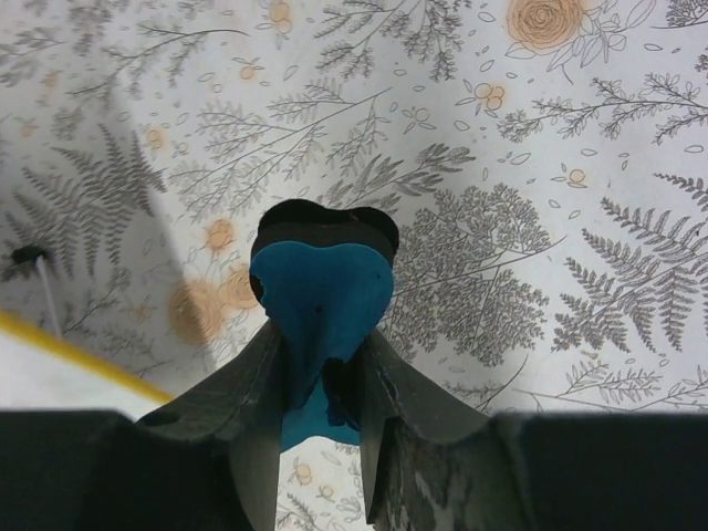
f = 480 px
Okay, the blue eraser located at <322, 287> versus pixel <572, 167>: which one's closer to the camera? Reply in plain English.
Looking at the blue eraser located at <322, 287> and pixel <572, 167>, what sits nearer the lens is the blue eraser located at <322, 287>.
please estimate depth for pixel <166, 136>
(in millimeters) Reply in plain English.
The distance between the lens and pixel <166, 136> is 317 millimeters.
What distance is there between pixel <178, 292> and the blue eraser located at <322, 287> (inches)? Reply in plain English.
A string stretched from pixel <178, 292> to the blue eraser located at <322, 287> would measure 9.2 inches.
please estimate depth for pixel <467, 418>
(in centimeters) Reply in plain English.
Looking through the camera, pixel <467, 418> is about 7.7 centimeters away.
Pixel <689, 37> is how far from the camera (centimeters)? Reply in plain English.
From where the picture was taken, pixel <689, 37> is about 26.4 centimeters away.
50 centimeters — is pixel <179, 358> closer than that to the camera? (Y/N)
Y
